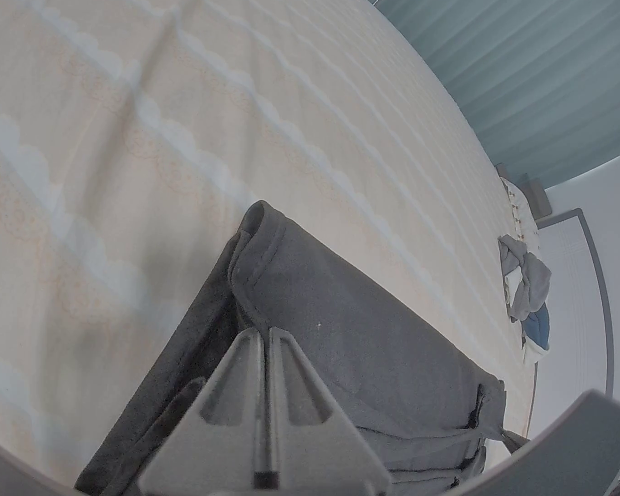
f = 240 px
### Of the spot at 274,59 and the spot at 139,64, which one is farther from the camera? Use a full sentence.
As for the spot at 139,64 and the spot at 274,59, the farther away is the spot at 274,59.

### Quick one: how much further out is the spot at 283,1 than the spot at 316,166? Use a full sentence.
The front-to-back separation from the spot at 316,166 back to the spot at 283,1 is 5.2 centimetres.

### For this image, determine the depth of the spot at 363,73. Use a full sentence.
The range from the camera to the spot at 363,73 is 29.6 centimetres.

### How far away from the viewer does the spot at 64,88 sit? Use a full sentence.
The spot at 64,88 appears at a camera distance of 6.5 centimetres.

